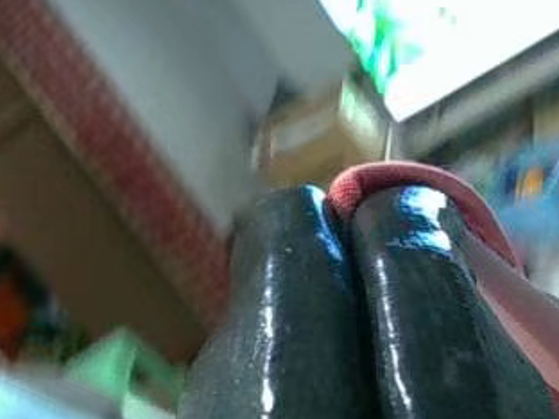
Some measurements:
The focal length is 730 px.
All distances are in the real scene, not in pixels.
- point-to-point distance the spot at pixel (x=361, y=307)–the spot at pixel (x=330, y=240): 1.1 centimeters
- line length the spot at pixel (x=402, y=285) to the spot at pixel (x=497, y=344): 1.0 centimeters
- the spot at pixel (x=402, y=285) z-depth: 6.8 centimeters
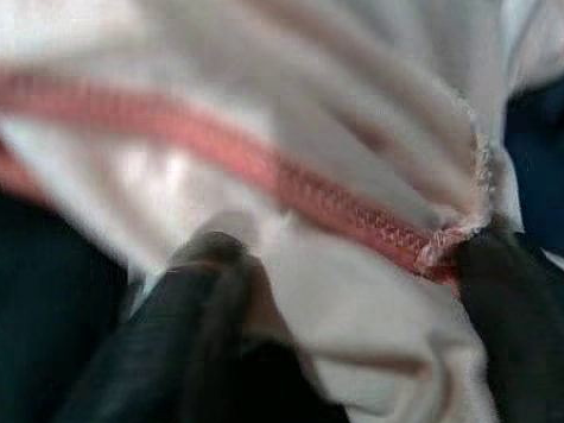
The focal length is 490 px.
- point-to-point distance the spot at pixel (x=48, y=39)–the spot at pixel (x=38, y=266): 5.1 centimeters
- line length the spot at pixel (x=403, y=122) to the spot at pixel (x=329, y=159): 1.8 centimeters
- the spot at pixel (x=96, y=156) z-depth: 10.8 centimeters
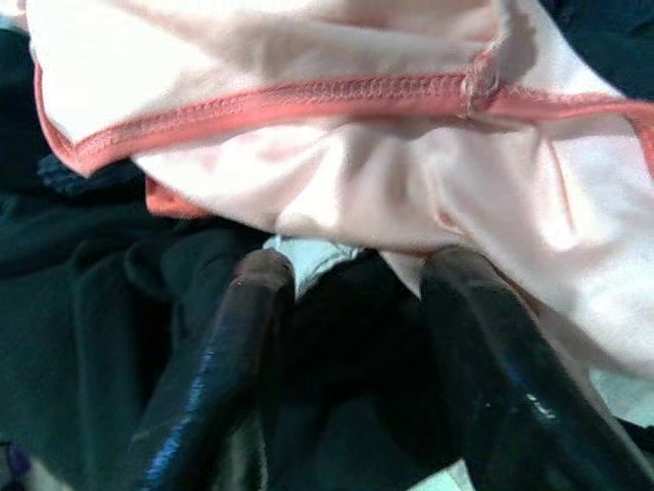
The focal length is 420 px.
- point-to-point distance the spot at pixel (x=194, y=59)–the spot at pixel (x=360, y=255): 6.4 centimeters
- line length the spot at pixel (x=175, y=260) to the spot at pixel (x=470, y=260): 8.7 centimeters
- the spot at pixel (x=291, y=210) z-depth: 10.9 centimeters
